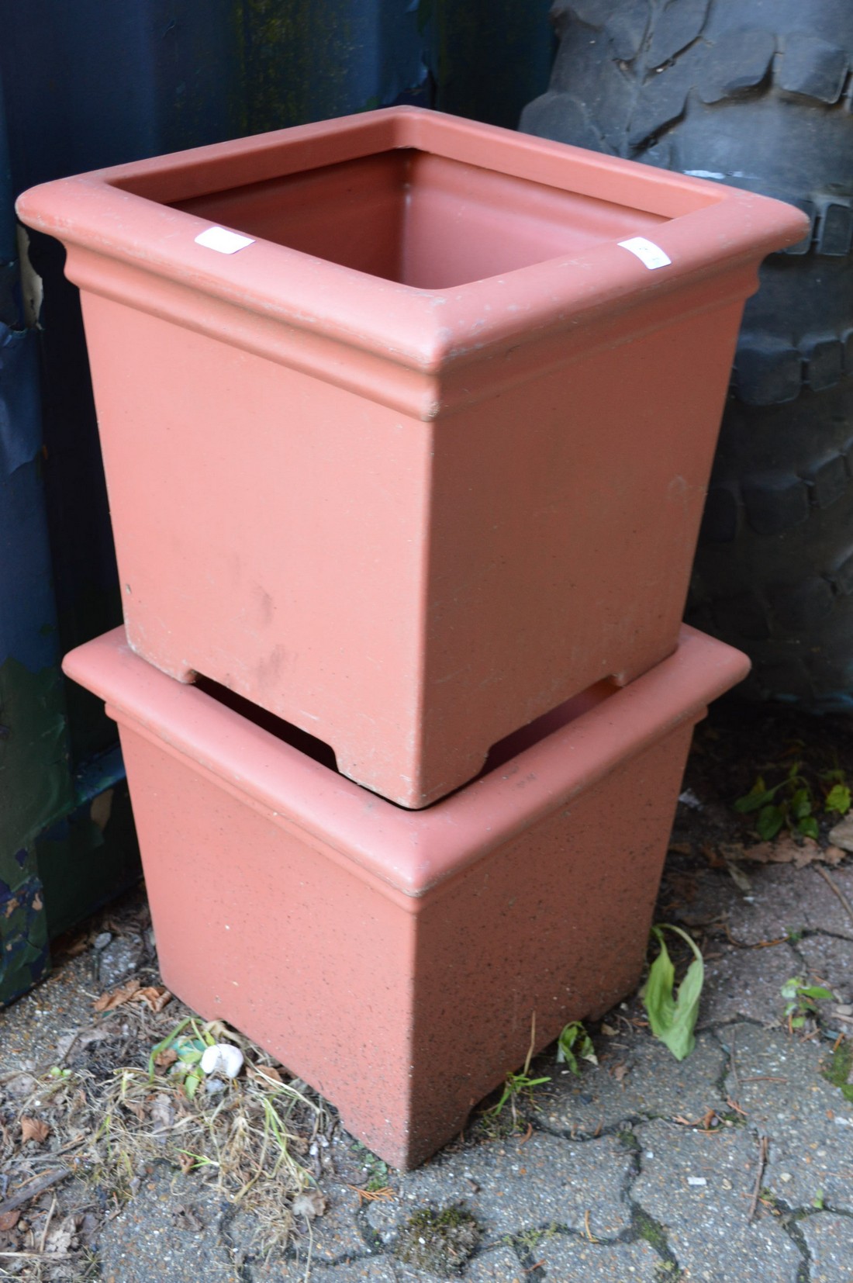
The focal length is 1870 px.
the broad green leaf near (670, 1002) physical width = 0.05m
